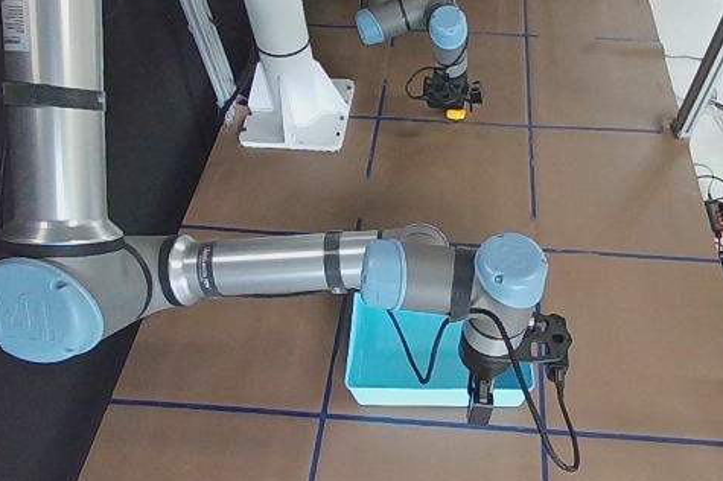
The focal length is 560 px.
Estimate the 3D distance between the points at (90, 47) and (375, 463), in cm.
74.4
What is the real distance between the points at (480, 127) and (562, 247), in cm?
41.9
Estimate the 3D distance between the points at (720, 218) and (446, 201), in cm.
67.8
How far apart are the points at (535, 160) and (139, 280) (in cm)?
98.7
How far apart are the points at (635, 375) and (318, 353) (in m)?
0.61
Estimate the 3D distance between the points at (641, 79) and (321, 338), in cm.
114.1
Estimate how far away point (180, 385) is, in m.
1.06
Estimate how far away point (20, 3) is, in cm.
53.1
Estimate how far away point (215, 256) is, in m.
0.72
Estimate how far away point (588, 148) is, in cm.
141.9
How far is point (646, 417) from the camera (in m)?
1.02
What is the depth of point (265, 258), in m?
0.71
